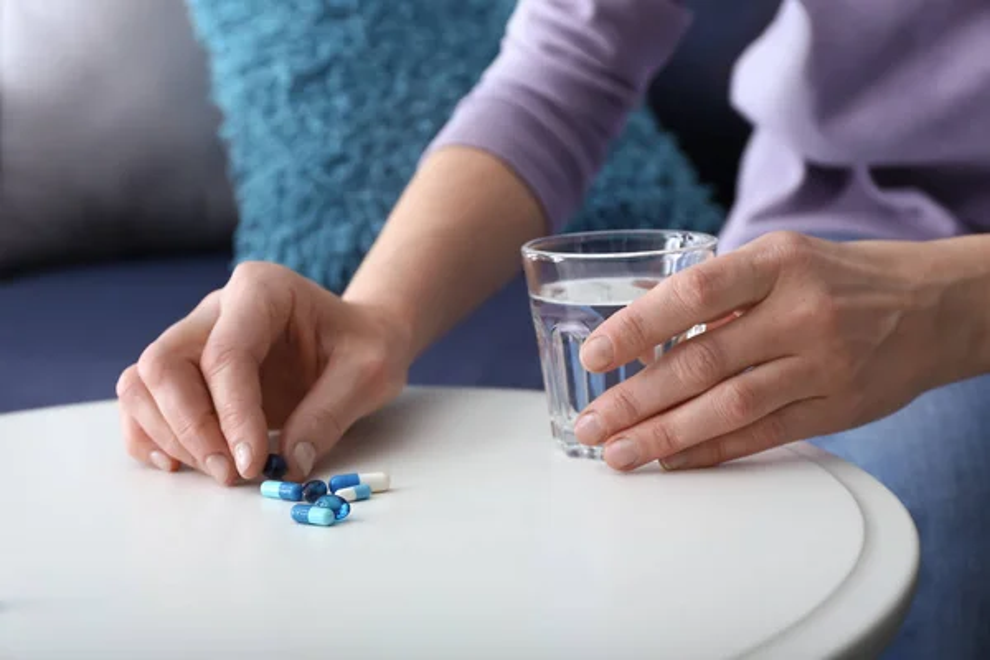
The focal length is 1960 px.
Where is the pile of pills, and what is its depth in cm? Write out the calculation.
Pixel: (320, 492)
Opposite edges: (261, 489), (385, 490)
Size in the image = √((385 − 261)² + (490 − 489)²) = 124 px
Physical size ≈ 4.5 cm
Depth = focal length × physical size ÷ size in the image = 1960 × 4.5 ÷ 124 = 71.1 cm
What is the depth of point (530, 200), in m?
0.988
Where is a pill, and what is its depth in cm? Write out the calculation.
Pixel: (358, 479)
Opposite edges: (330, 482), (390, 480)
Size in the image = √((390 − 330)² + (482 − 480)²) = 60 px
Physical size ≈ 2.2 cm
Depth = focal length × physical size ÷ size in the image = 1960 × 2.2 ÷ 60 = 71.9 cm
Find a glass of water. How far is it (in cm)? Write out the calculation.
Pixel: (591, 301)
Opposite edges: (550, 424), (636, 230)
Size in the image = √((636 − 550)² + (424 − 230)²) = 212 px
Physical size ≈ 8.2 cm
Depth = focal length × physical size ÷ size in the image = 1960 × 8.2 ÷ 212 = 75.8 cm
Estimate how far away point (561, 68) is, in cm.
101.8
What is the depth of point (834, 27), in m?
0.975
